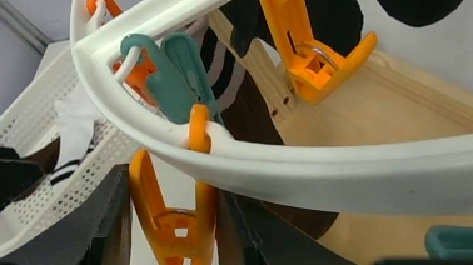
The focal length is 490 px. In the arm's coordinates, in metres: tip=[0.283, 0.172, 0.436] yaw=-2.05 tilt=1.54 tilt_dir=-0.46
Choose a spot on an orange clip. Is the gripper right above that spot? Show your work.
Orange clip: pixel (173, 241)
Going straight down, the gripper lands at: (174, 179)
Error right in the image ≈ -0.006 m
Error up in the image ≈ -0.016 m
Image right, in the arm's axes = (cos(yaw), sin(yaw)) = (cos(-2.05), sin(-2.05)) = (-0.461, -0.887)
Image up, in the arm's axes = (-sin(yaw), cos(yaw)) = (0.887, -0.461)
Move = error right · image right + error up · image up = -0.006 · (-0.461, -0.887) + (-0.016) · (0.887, -0.461) = (-0.011, 0.013) m
New position = tip + move = (0.283, 0.172) + (-0.011, 0.013) = (0.272, 0.185) m
Distance to move = √((-0.011)² + 0.013²) = 0.017 m
Lined up (within 0.02 m)? 0.017 < 0.02, so yes
